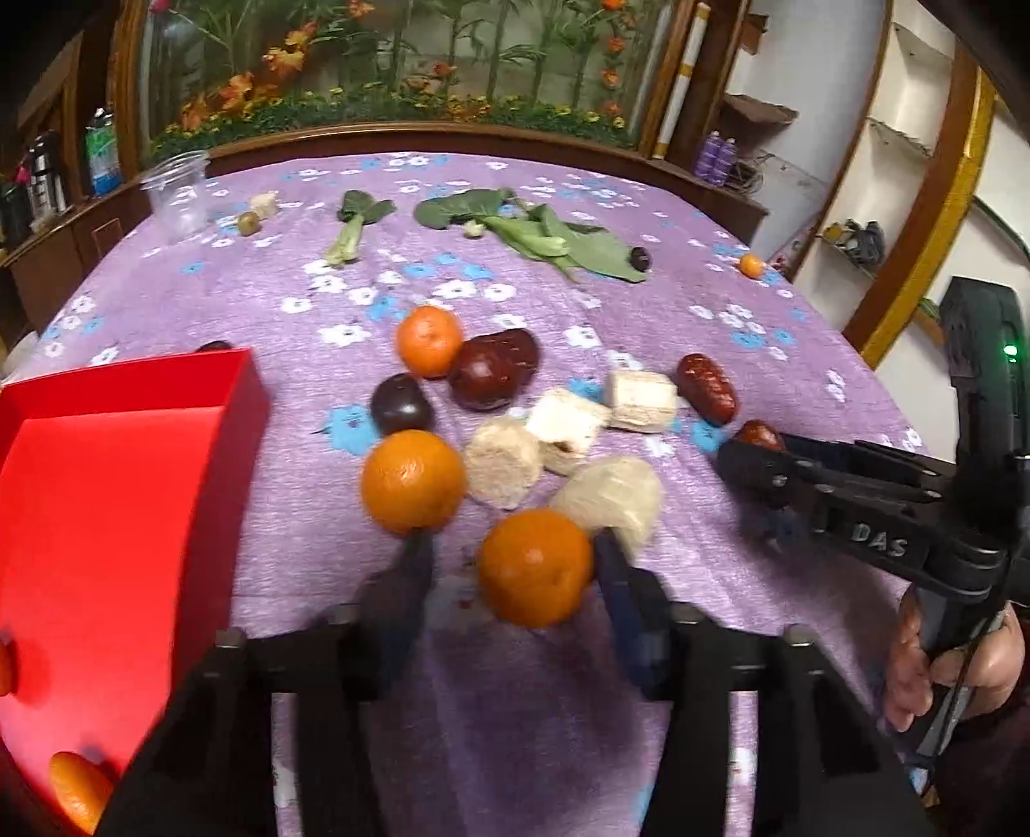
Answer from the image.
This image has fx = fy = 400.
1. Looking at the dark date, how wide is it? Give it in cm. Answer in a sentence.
The span of the dark date from edge to edge is 3.0cm.
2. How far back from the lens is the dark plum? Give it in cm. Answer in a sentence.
The distance between the camera and the dark plum comes out to 15.0cm.
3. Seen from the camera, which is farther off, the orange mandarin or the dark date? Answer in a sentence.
Between the orange mandarin and the dark date, the more distant from the lens is the dark date.
